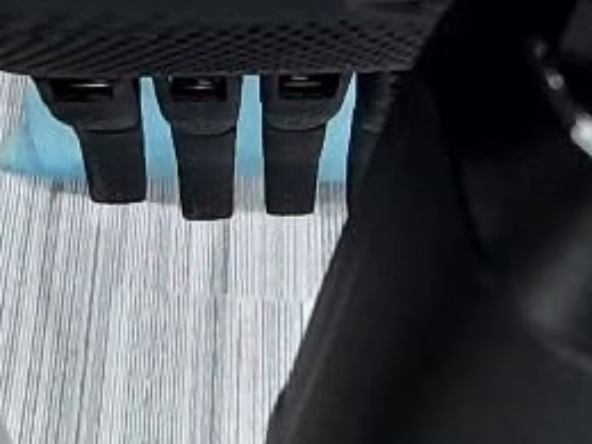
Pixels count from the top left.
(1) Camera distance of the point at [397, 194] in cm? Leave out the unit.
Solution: 7
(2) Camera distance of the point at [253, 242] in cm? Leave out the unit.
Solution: 68
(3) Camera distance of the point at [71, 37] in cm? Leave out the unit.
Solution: 9
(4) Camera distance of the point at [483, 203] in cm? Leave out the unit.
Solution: 6
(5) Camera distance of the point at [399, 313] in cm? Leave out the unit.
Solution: 7
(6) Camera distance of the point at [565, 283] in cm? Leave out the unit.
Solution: 6
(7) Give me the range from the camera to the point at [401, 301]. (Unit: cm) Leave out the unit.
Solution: 7
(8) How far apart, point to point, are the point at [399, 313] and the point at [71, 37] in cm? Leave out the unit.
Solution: 5
